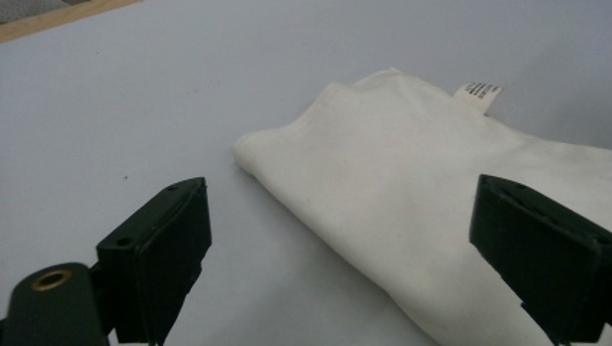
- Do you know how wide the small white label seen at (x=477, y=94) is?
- 2.0 cm
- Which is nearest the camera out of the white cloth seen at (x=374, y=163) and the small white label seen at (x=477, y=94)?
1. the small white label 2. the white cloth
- 2
